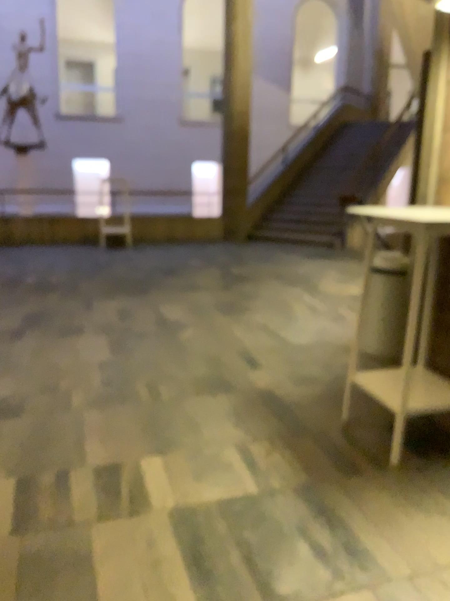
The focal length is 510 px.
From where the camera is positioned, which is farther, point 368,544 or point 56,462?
point 56,462

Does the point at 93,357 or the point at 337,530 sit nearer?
the point at 337,530

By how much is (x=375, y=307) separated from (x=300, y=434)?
54.3 inches

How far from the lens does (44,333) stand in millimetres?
4301

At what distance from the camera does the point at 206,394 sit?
3234 mm

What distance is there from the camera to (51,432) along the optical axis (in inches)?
107

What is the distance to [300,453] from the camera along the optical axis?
8.41 ft

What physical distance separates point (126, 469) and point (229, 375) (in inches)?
50.6

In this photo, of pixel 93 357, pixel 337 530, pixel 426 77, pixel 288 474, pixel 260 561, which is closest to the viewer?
pixel 260 561

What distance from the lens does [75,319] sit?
4672 millimetres

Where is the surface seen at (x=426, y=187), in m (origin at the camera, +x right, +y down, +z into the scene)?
(1.17, -0.61, 2.94)

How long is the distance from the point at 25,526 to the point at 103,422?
2.82ft

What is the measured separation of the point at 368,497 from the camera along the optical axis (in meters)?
2.22

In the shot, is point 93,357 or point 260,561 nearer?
point 260,561

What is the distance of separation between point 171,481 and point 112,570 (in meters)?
0.56

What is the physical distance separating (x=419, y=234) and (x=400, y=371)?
2.34ft

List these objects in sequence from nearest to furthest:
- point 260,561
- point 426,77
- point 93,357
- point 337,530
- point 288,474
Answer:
1. point 260,561
2. point 337,530
3. point 288,474
4. point 426,77
5. point 93,357

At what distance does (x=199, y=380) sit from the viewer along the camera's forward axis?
3449 millimetres

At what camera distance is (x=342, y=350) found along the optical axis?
411cm

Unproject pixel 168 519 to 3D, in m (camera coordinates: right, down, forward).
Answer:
(-0.22, 0.90, 2.05)

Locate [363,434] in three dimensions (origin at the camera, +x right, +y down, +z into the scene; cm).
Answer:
(75, 76, 275)

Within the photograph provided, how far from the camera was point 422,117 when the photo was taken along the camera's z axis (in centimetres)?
292

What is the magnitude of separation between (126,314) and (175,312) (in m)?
0.47
